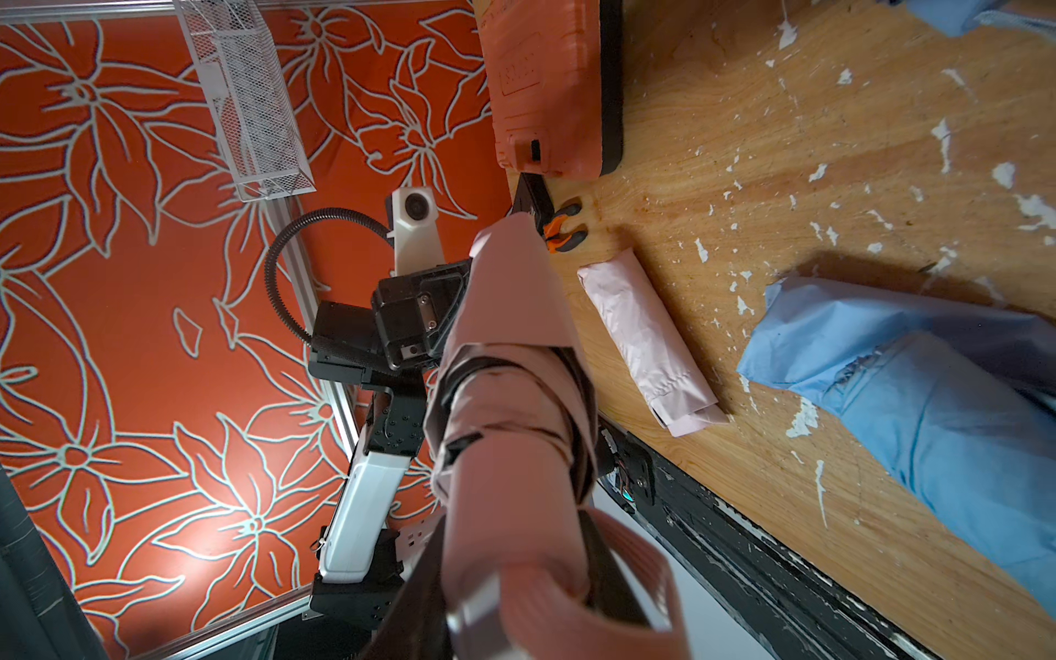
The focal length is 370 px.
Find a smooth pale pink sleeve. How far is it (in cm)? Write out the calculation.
Pixel: (665, 372)
Edge pixels: (625, 361), (677, 331)
Apparent size = sqrt((677 - 625)**2 + (361 - 331)**2) = 60 px
Real size ~ 5.6 cm
Depth = focal length * real size / apparent size = 370 * 5.6 / 60 = 34.5 cm
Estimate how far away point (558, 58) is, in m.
0.35
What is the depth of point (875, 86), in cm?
18.3
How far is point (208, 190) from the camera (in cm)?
63.4
